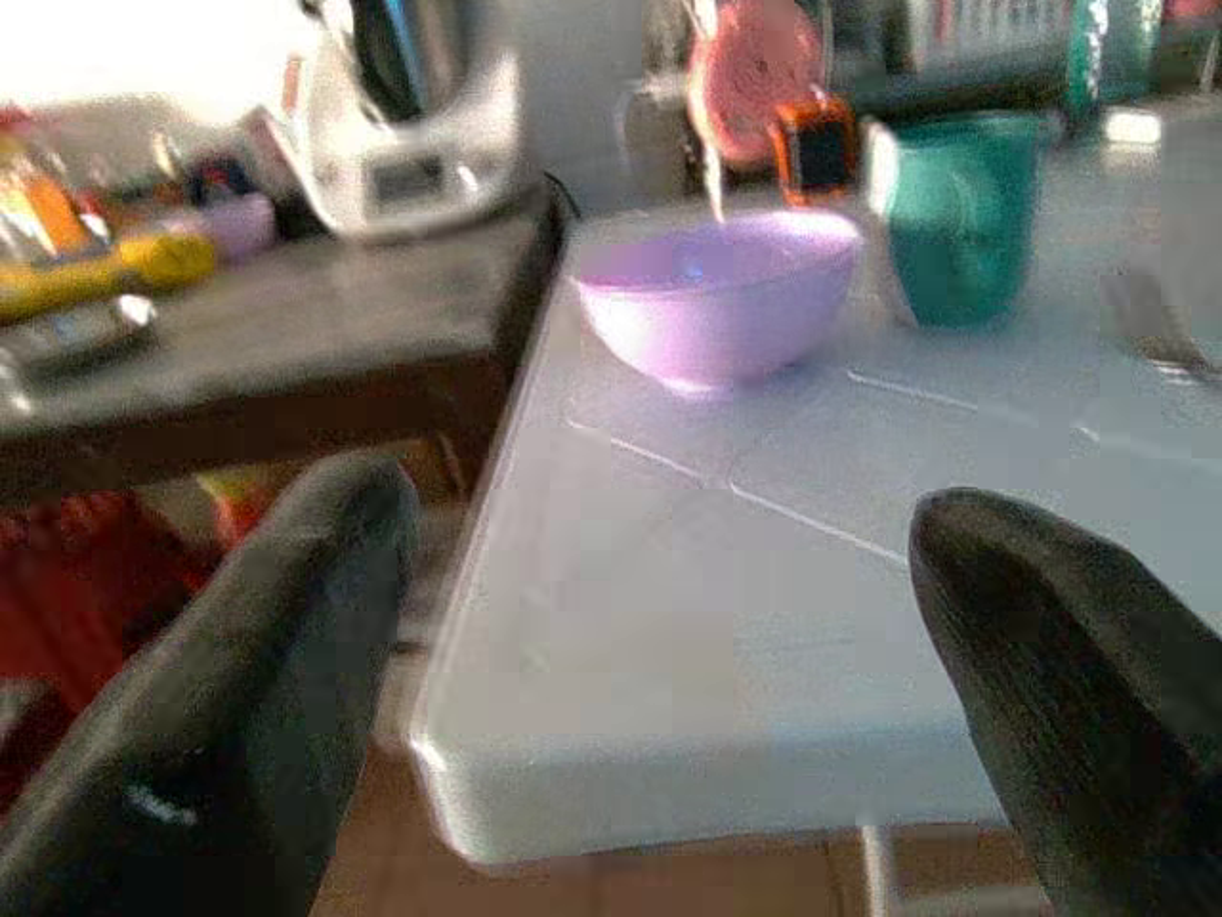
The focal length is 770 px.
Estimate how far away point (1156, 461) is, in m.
0.264
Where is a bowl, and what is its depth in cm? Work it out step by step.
Location: (715, 298)
Endpoints: (595, 331), (851, 273)
Apparent size = √((851 - 595)² + (331 - 273)²) = 262 px
Actual size ≈ 12.0 cm
Distance = focal length · actual size / apparent size = 770 · 12.0 / 262 = 35.3 cm
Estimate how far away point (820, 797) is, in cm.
19.5
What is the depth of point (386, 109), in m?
0.887
